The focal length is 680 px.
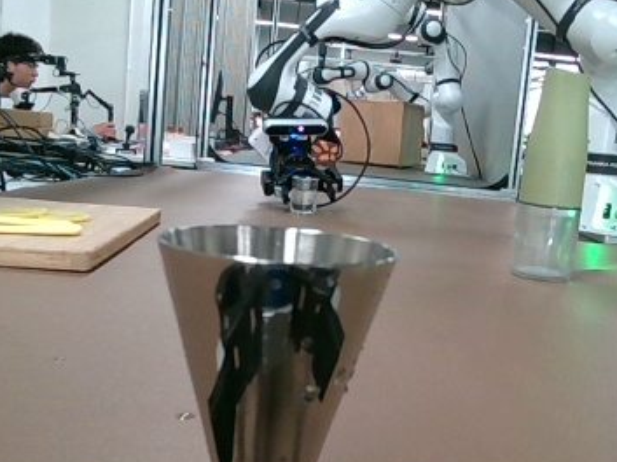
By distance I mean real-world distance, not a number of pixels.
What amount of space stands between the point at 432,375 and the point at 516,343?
4.50 inches

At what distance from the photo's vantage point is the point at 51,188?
3.910ft

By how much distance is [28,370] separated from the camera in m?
0.364

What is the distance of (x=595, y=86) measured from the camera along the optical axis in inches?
44.66

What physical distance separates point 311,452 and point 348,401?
209 mm

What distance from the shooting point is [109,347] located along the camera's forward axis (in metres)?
0.409

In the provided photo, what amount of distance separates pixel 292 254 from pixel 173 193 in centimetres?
117.3

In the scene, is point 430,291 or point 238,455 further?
point 430,291

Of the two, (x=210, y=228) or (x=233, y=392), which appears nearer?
(x=233, y=392)

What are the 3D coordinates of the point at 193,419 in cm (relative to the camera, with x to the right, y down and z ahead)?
(-5.4, 8.8, 31.9)

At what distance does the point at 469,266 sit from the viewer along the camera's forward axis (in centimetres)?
79.3

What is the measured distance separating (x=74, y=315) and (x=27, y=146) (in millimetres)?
1260

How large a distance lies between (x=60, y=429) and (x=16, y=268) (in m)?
0.330

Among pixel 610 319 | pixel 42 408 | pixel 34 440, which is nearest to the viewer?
pixel 34 440

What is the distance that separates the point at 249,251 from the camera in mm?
158

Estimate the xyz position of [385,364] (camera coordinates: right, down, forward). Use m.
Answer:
(0.048, 0.083, 0.419)

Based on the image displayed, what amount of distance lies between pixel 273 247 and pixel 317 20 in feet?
4.012

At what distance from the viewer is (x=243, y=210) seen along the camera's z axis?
3.684 feet

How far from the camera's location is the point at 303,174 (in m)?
1.210

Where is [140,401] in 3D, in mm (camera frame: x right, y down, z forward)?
(-81, 83, 333)

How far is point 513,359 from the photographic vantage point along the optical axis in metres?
0.447

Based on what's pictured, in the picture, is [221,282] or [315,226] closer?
[221,282]

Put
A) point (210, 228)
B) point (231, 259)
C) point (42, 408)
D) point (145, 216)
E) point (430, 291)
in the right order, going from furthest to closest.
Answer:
point (145, 216) > point (430, 291) > point (42, 408) > point (210, 228) > point (231, 259)
